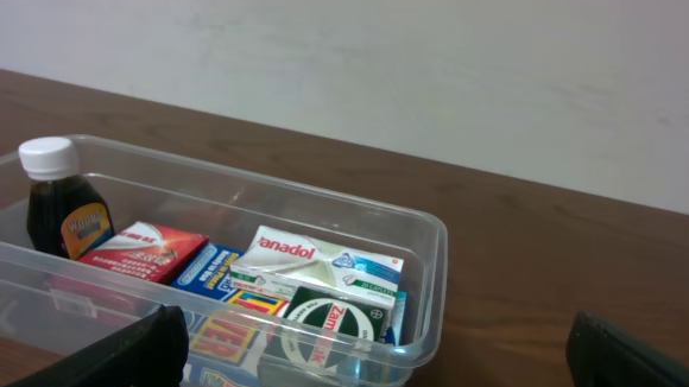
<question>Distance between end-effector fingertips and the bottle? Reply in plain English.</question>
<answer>The distance from the fingertips to the bottle is 0.282 m.</answer>
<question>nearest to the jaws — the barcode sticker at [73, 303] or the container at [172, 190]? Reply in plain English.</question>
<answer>Looking at the barcode sticker at [73, 303] and the container, the one closer to the robot's fingers is the barcode sticker.</answer>
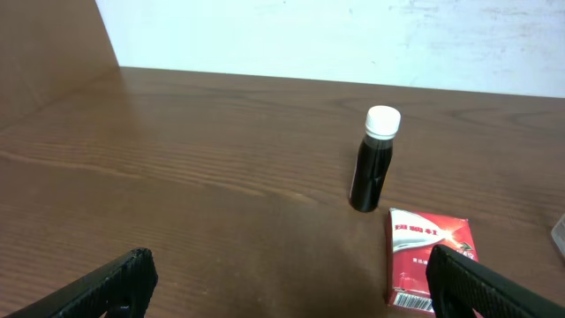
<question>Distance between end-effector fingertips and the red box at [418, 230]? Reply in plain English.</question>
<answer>The distance from the fingertips to the red box is 0.205 m.</answer>
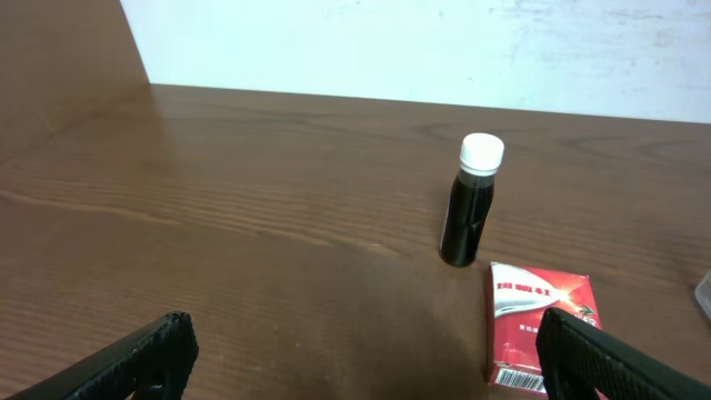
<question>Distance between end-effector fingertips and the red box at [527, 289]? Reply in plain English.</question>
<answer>The distance from the fingertips to the red box is 0.201 m.</answer>
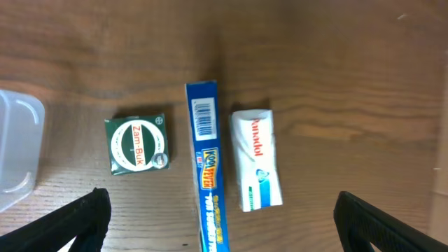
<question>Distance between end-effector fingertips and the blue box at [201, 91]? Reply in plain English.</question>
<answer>The distance from the fingertips to the blue box at [201, 91] is 0.115 m.</answer>
